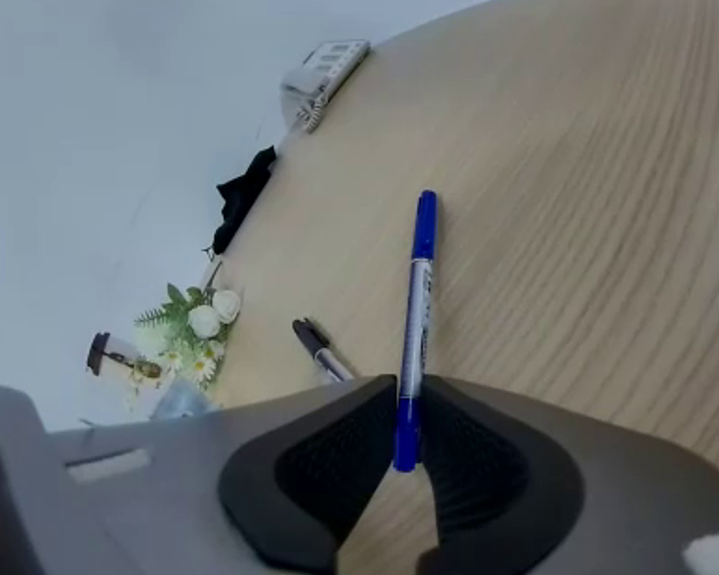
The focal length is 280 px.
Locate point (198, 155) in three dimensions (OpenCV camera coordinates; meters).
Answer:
(-0.394, -0.297, 0.598)

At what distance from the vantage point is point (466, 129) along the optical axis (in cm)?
16.7

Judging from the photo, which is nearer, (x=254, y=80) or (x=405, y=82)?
(x=405, y=82)

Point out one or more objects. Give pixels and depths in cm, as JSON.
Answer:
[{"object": "blue pen", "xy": [420, 302], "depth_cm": 13.0}]

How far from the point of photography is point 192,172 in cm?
61.2

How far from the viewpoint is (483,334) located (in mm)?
117

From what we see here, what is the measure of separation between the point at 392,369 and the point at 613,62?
0.224 m

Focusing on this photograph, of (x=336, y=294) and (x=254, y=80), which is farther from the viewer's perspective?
(x=254, y=80)

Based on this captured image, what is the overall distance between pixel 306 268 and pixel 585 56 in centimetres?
28.1

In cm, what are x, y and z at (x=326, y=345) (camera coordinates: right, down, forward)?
(-2.2, 3.9, 19.5)

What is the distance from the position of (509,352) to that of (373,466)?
0.226 ft

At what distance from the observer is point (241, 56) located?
0.512 meters

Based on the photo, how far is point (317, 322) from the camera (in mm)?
222

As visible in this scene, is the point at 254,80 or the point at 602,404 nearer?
the point at 602,404

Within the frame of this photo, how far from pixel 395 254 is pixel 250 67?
662 millimetres

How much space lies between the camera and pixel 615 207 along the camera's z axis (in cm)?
8.3

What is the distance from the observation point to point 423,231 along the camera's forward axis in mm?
141

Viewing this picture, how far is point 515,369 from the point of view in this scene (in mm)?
102
